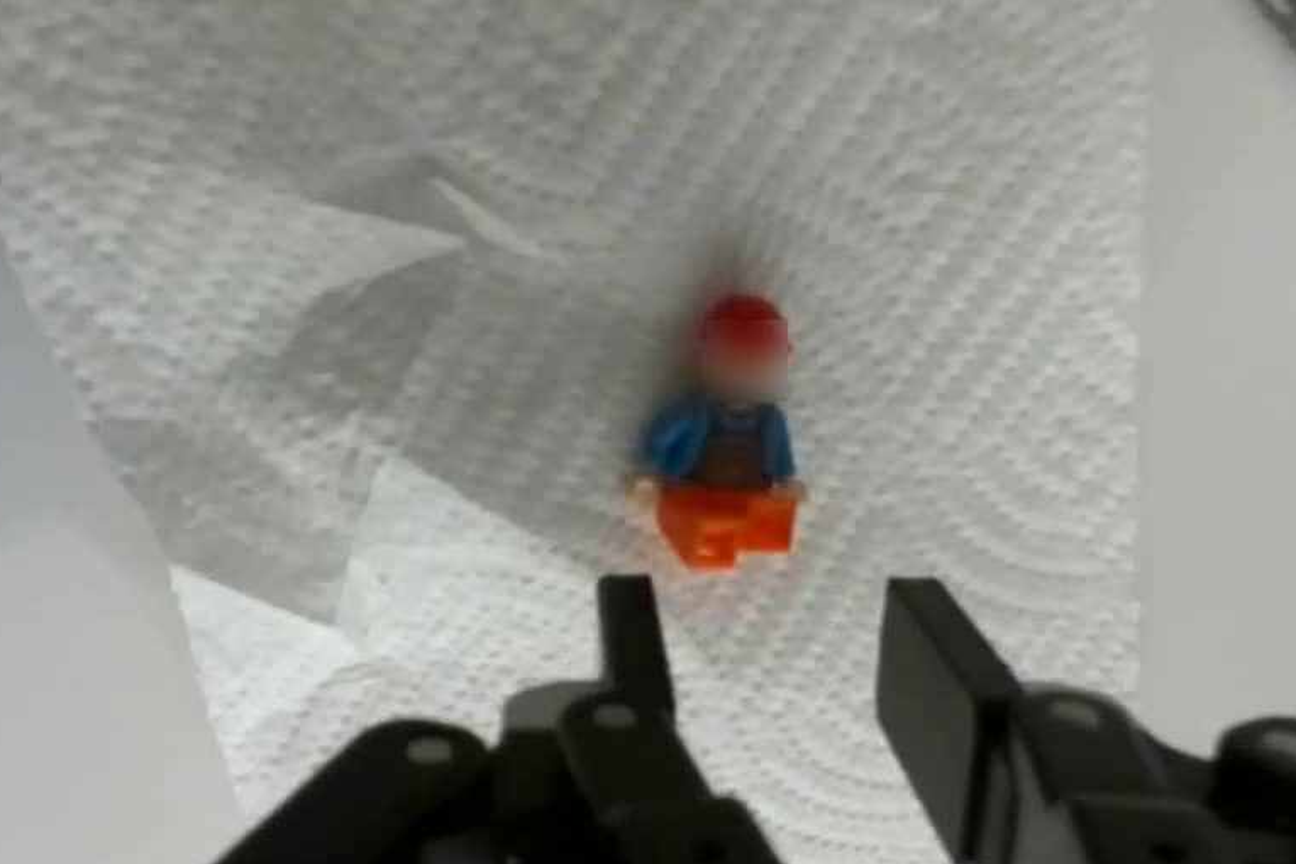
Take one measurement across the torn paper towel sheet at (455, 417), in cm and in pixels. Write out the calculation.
Actual span ≈ 15.4 cm
Endpoints: (88, 417), (1130, 417)
Span in pixels = 1130 − 88 = 1042 px
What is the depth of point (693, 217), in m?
0.171
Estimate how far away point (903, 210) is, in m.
0.175
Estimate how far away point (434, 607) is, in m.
0.185
